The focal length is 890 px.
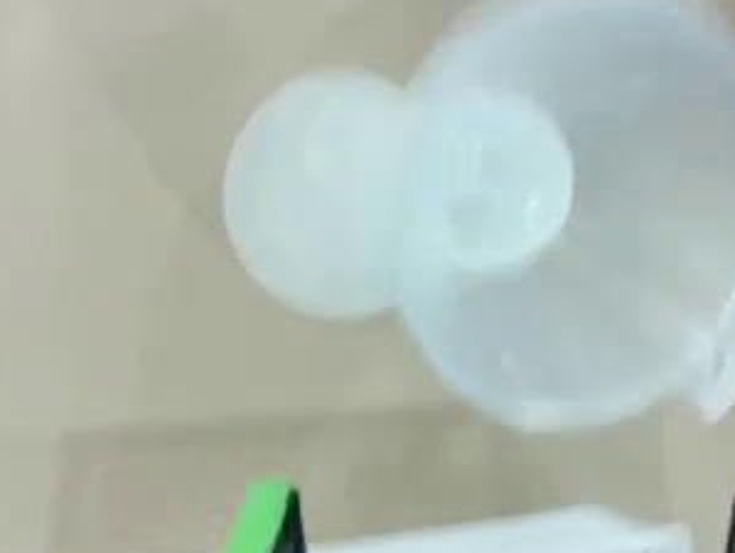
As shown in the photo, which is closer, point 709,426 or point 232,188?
point 232,188

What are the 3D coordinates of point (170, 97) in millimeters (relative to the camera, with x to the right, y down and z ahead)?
(-84, -75, 365)

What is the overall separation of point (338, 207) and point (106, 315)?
10.9 centimetres

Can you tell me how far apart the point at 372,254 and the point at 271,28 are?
0.355ft

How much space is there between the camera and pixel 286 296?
0.383 m

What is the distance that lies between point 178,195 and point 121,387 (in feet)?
0.274

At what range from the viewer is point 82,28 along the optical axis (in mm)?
353

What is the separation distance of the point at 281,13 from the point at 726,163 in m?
0.230

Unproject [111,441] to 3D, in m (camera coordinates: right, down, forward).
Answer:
(-0.110, 0.069, 0.366)

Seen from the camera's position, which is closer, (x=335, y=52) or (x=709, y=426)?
(x=335, y=52)

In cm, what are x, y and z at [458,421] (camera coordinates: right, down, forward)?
(4.1, 6.7, 40.8)

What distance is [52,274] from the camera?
1.170ft

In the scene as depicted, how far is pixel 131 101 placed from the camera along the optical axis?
361 millimetres

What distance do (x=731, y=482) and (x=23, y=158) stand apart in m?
0.391

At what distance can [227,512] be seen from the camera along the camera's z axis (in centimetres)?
38.1

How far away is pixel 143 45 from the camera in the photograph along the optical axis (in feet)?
1.183

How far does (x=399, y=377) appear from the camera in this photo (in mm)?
399

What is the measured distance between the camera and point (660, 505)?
1.443ft

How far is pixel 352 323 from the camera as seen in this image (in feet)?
1.285

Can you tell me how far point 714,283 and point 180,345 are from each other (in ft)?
0.772
